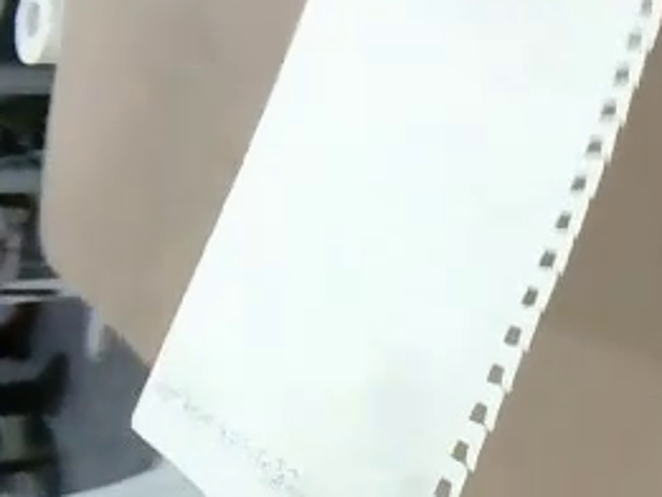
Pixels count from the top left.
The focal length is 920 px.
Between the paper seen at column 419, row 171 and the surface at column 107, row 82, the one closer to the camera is the paper seen at column 419, row 171.
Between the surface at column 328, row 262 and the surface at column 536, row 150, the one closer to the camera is the surface at column 536, row 150.
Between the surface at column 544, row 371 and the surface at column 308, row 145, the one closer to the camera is the surface at column 308, row 145.
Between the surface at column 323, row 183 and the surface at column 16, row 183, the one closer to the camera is the surface at column 323, row 183.
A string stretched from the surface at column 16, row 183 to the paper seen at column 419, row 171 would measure 254.6 centimetres.
